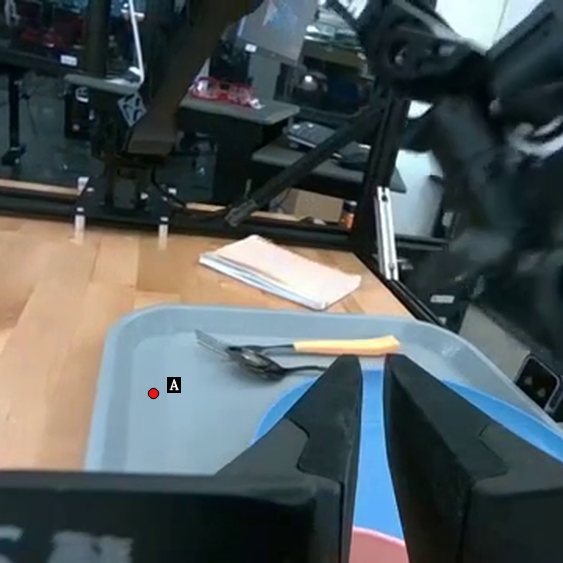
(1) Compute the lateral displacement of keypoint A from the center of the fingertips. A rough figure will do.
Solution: Left by 0.15 m.
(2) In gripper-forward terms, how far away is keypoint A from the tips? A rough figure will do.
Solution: 0.25 m.
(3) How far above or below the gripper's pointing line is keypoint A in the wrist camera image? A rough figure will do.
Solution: Down by 0.16 m.
